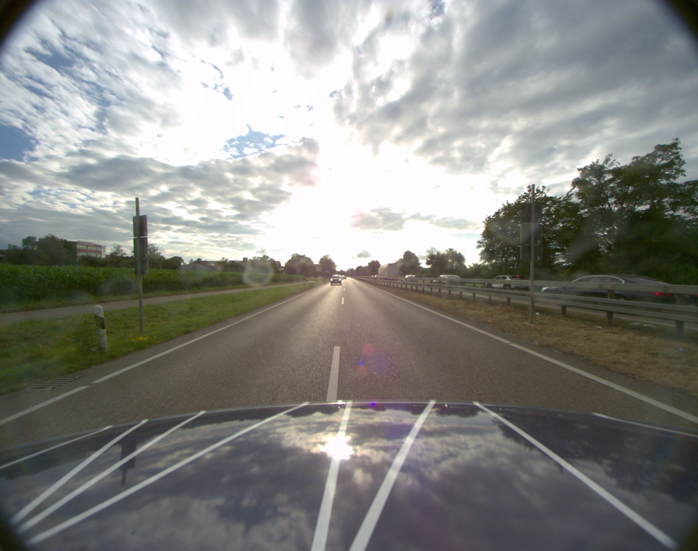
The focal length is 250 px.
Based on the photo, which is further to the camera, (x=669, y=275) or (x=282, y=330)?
(x=669, y=275)

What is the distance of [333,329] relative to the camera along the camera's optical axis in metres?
7.58

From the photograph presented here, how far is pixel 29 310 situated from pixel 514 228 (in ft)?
121

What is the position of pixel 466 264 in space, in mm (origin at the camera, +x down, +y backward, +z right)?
(-2578, -46804, 22121)

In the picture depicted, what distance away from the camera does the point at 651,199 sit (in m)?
15.3

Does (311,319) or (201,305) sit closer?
(311,319)

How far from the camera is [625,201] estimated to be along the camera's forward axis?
16087 mm

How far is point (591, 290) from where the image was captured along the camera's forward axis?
6890 millimetres

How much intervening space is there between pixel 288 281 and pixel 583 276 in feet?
162

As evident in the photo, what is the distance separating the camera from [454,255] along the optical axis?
148 ft

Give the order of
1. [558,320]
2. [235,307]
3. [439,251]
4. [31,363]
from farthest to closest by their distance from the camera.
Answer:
[439,251], [235,307], [558,320], [31,363]

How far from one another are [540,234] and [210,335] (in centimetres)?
995

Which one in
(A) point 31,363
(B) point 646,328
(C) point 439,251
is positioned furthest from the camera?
(C) point 439,251

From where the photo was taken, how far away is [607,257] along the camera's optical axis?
18.9m

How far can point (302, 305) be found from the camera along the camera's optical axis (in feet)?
44.8

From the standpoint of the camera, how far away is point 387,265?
52855 mm

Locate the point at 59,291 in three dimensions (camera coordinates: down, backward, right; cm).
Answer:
(62, -1181, -1402)

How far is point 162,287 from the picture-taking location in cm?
1824

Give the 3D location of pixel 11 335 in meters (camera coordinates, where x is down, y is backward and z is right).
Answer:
(1.53, -6.57, -9.07)

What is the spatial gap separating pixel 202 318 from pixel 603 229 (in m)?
26.6

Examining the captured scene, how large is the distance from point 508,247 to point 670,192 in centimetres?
1242

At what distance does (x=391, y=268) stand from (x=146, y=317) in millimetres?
46716

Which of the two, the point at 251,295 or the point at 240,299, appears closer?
the point at 240,299
